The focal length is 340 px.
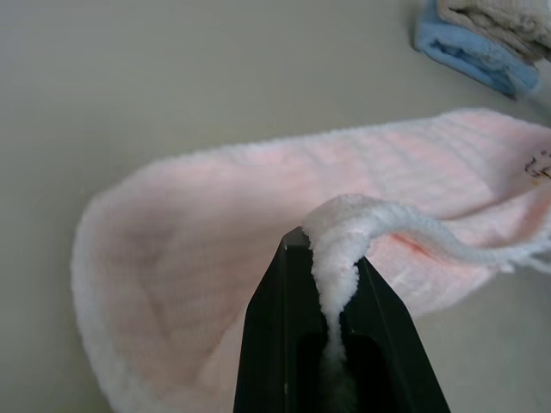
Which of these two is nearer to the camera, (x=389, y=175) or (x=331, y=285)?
(x=331, y=285)

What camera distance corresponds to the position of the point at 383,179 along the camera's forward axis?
0.714 feet

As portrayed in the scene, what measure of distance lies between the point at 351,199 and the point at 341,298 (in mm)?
27

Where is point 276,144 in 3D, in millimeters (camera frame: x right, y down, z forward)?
(1, -40, 216)

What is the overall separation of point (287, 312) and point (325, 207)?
2.9 centimetres

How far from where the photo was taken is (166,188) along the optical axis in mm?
166

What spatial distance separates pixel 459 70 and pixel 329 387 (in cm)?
46.2

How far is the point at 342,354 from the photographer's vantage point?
61 mm

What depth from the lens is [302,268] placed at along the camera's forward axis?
0.069 meters

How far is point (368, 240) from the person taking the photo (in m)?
0.074

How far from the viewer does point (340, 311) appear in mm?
63

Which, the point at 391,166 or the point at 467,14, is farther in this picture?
the point at 467,14

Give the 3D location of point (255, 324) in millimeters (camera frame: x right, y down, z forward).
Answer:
(-4, 22, 63)

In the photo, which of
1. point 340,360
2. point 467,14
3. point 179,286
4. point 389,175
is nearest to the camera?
point 340,360

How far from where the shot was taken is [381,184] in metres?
0.211

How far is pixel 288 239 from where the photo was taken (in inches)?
2.98

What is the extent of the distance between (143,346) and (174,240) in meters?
0.046
